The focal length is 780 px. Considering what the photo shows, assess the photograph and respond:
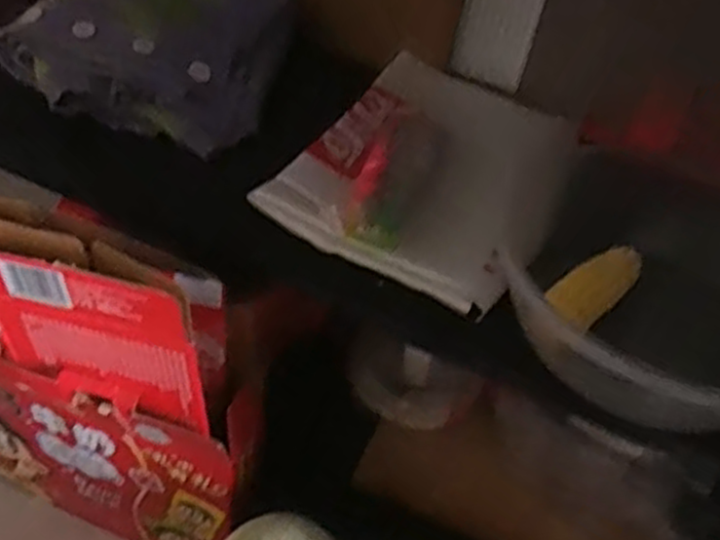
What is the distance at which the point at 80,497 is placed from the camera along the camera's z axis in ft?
3.008

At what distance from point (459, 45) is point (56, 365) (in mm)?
571

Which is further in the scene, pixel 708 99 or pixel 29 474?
pixel 29 474

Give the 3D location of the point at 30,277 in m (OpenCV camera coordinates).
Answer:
(-0.278, 0.006, 0.659)

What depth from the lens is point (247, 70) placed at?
2.836 ft

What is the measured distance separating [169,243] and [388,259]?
0.275 meters

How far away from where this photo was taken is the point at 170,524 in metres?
0.881

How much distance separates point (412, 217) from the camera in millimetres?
733

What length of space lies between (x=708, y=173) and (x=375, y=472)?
530mm

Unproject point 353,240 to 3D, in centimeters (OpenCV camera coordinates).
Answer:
(-0.6, -2.7, 70.7)

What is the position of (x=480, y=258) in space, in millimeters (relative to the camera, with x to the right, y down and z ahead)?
(110, -10, 716)

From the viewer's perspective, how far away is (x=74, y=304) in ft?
2.174

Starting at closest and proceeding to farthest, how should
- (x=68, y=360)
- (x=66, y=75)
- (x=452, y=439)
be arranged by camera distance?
1. (x=68, y=360)
2. (x=66, y=75)
3. (x=452, y=439)

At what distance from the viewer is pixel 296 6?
98.3cm

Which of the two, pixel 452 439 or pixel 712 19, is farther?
pixel 452 439

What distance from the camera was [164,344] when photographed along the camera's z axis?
25.99 inches

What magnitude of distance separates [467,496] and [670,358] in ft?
1.291

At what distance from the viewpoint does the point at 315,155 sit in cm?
78.9

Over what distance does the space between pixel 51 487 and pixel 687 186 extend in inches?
30.50

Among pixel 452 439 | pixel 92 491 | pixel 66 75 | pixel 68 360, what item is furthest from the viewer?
pixel 452 439

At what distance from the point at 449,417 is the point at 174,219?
0.421m

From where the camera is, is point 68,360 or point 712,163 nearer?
point 68,360

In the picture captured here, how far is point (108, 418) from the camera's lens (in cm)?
73.4
